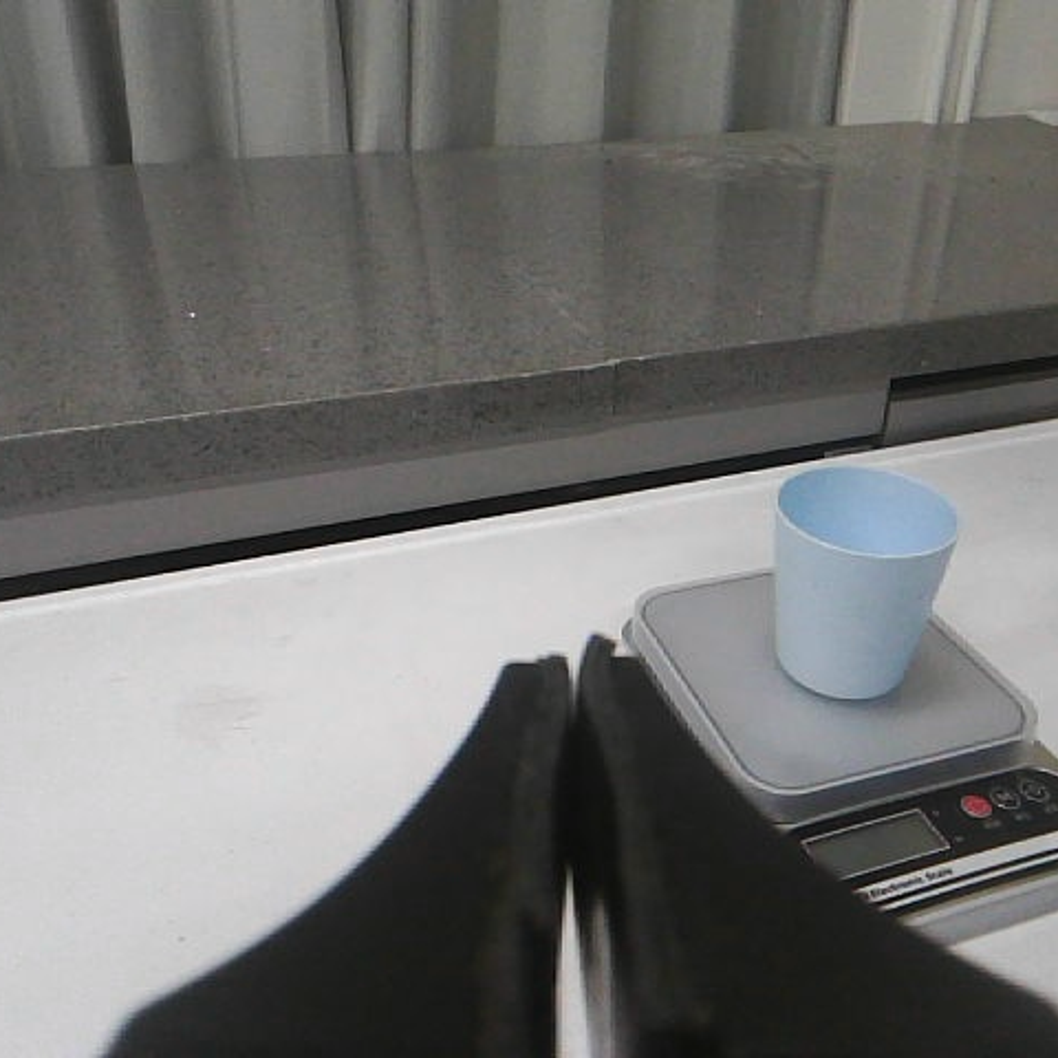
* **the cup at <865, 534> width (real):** 2.6 inches
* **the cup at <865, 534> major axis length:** 4.0 inches
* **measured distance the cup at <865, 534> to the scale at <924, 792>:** 4.4 inches
